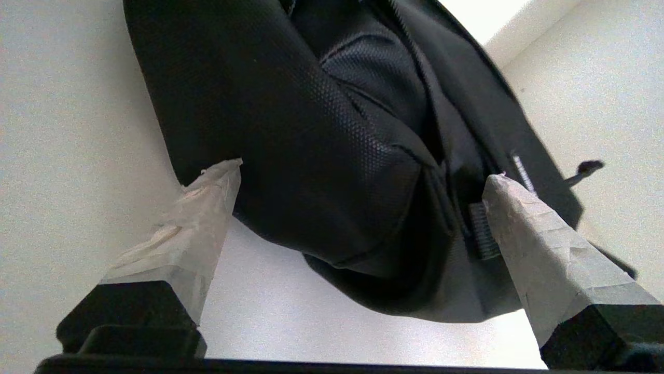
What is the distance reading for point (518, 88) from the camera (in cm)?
62.2

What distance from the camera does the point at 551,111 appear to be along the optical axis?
0.566 m

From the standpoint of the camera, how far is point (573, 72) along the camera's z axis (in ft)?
1.775

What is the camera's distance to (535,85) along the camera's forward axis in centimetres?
59.4

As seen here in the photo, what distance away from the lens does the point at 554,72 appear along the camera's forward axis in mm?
566

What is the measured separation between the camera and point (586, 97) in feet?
1.709

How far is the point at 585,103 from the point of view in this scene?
0.521m

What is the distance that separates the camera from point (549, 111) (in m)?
0.569

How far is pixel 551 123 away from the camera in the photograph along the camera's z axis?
1.848 ft
